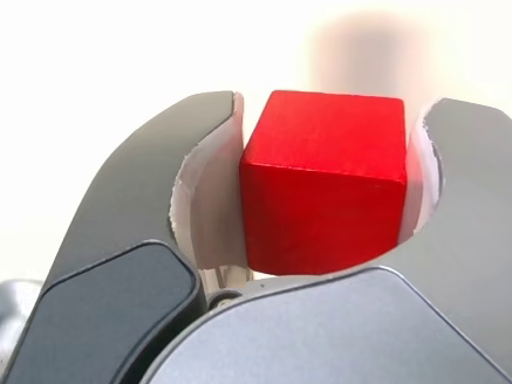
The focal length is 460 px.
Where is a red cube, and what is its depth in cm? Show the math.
Pixel: (326, 183)
Edges: (240, 182), (407, 182)
Span in pixels = 407 - 240 = 167 px
Physical span ≈ 3.8 cm
Depth = focal length × physical span / span in pixels = 460 × 3.8 / 167 = 10.5 cm
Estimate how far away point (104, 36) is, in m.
0.266
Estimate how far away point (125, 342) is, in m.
0.061
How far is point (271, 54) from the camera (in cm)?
26.0
